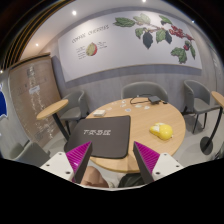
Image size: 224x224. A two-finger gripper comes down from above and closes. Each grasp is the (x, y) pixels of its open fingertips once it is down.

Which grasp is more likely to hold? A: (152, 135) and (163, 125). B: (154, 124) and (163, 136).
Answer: A

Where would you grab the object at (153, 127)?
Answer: [[158, 140], [172, 129]]

